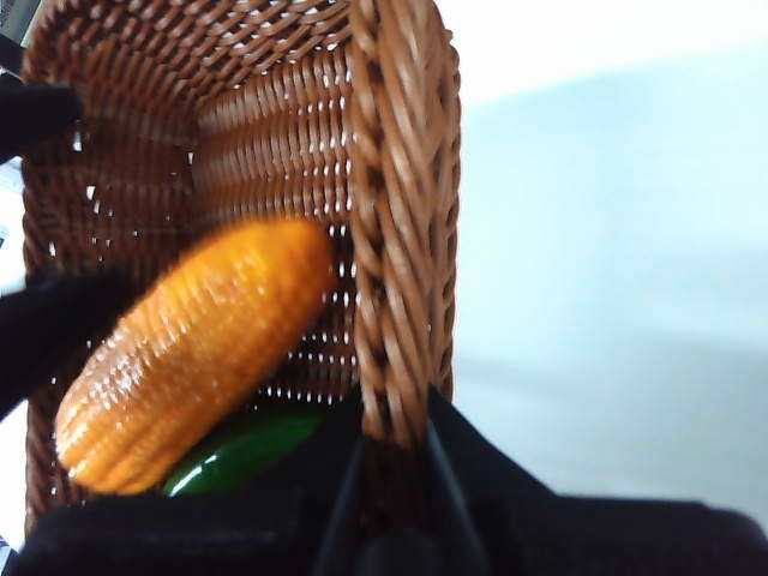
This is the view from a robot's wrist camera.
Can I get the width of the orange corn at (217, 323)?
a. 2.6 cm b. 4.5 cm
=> b
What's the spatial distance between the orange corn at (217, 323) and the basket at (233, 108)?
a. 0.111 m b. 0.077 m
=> a
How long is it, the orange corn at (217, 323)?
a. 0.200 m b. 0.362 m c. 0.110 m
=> c
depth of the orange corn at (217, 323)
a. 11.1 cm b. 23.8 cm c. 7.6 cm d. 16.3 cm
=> d
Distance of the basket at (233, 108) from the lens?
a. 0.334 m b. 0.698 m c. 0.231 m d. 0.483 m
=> c
